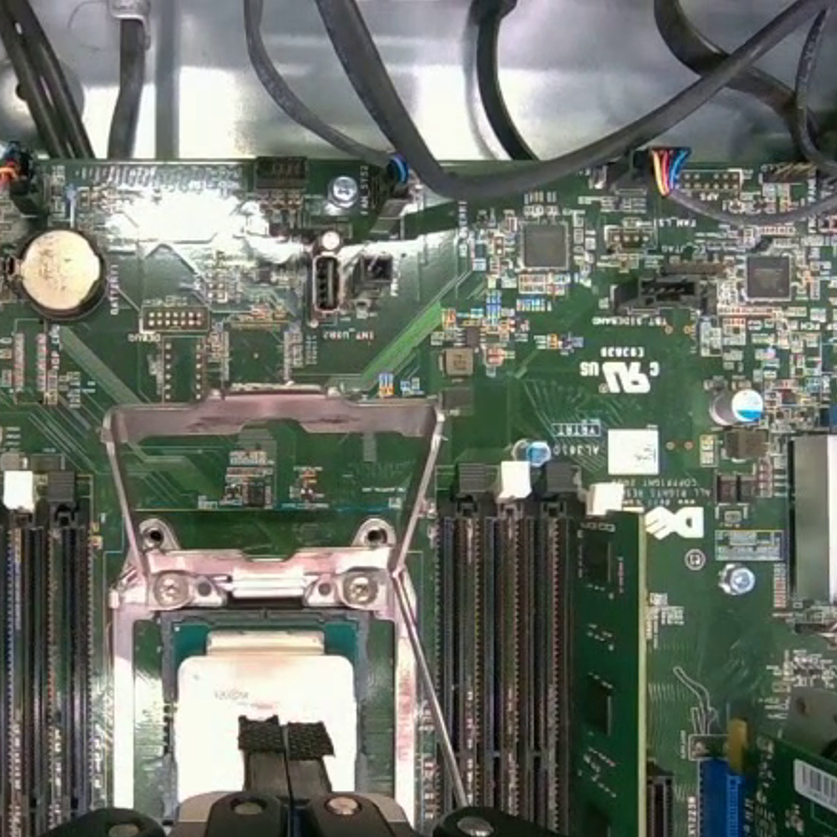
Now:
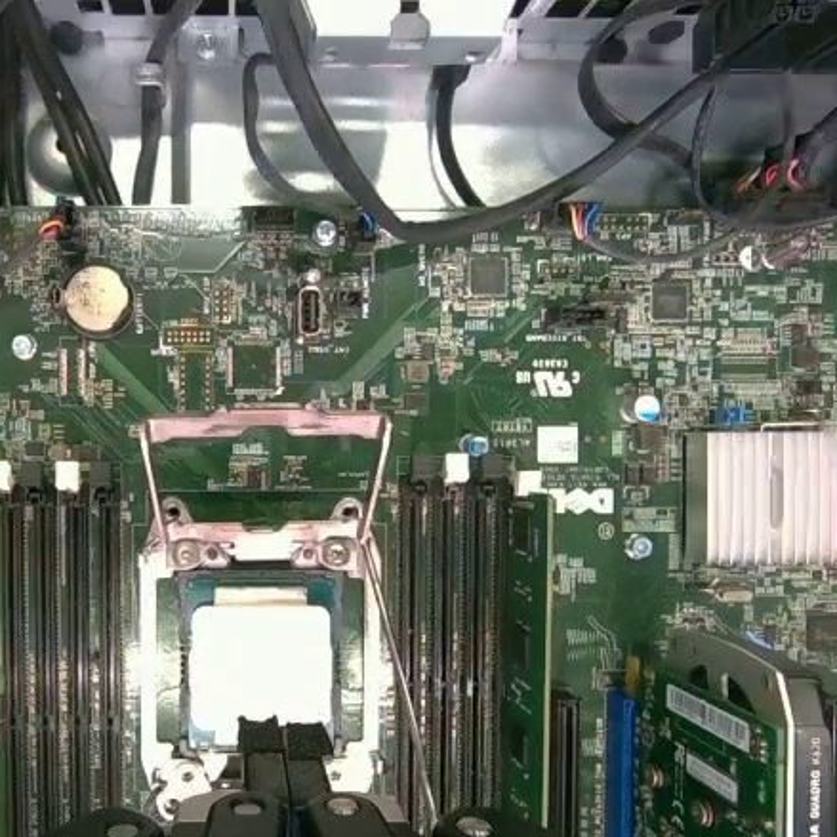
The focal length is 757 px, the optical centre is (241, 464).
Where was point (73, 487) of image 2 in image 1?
[27, 504]
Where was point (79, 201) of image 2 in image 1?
[41, 154]
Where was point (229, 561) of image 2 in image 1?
[226, 598]
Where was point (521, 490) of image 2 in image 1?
[597, 508]
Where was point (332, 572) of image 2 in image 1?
[355, 613]
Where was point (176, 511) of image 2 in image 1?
[158, 536]
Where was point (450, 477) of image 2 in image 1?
[506, 491]
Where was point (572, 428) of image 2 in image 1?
[651, 431]
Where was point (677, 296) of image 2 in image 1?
[777, 269]
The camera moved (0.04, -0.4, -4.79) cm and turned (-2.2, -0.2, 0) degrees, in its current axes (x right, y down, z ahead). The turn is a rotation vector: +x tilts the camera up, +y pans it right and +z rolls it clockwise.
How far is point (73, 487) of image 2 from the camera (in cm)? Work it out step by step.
Same point in image 1: (27, 504)
Lens distortion: small
With the camera's turn undone = (27, 504) rotated by (2.2, 0.2, 0) degrees = (30, 475)
Parallax in x = 30 - 73 = -43 px
Pixels from centre = 30 - 241 = -211 px
Depth = (focal length * move right - pixels from centre * move ahead) / parallax = (757 * 0.04 - (-211) * (-4.79)) / (-43) = (30.28 - 1010.69) / (-43) = -980.41 / (-43) = 22.8 cm
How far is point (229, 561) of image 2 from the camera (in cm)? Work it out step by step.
Same point in image 1: (226, 598)
Lens distortion: small
With the camera's turn undone = (226, 598) rotated by (2.2, 0.2, 0) degrees = (229, 568)
Parallax in y = 568 - 561 = 7 px, too small to triangulate
Depth ≈ 23.7 cm
